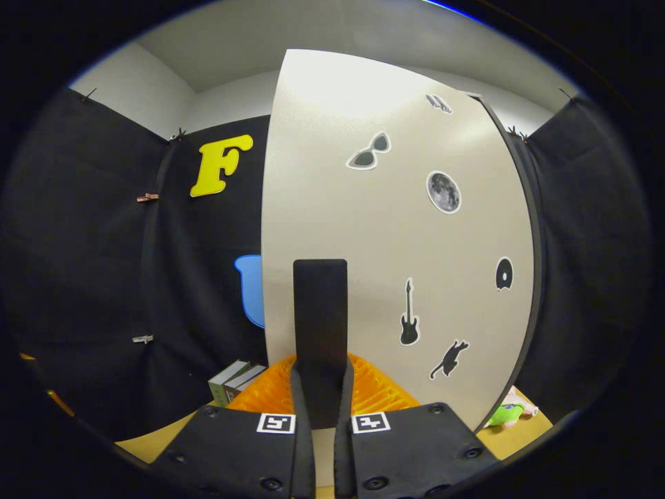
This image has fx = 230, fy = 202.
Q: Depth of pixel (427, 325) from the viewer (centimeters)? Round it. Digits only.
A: 17
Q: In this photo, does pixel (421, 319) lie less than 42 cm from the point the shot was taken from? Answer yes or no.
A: yes
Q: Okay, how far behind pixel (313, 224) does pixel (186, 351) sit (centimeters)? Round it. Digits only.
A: 50
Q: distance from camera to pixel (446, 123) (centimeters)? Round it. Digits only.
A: 19
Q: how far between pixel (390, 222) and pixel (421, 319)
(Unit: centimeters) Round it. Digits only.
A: 10
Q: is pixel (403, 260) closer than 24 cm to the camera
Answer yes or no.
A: yes
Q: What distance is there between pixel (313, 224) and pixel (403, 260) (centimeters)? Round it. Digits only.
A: 8
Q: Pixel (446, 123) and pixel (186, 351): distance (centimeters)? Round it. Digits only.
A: 107
